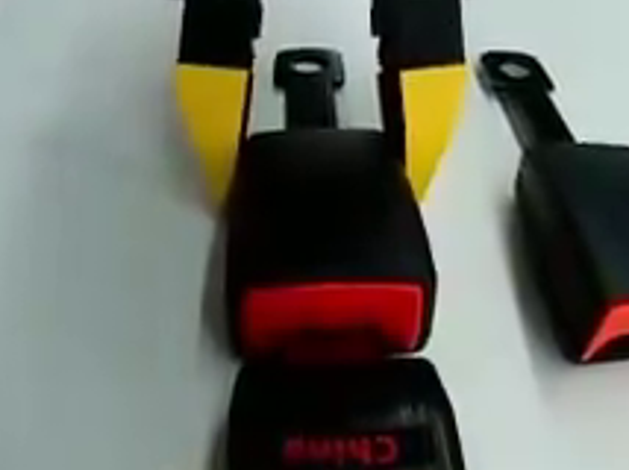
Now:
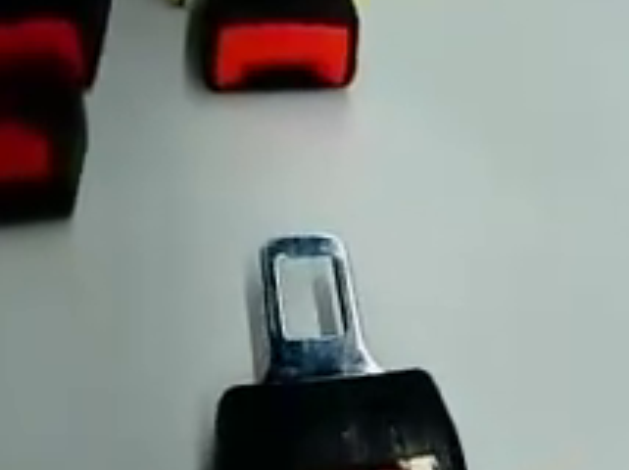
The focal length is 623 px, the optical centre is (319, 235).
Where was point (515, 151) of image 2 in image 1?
out of view
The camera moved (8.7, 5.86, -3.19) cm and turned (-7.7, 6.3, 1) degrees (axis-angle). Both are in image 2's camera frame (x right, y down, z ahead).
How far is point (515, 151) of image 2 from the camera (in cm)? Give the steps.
In image 1: out of view, so can't triangulate
Depth by eye ≈ 21.2 cm
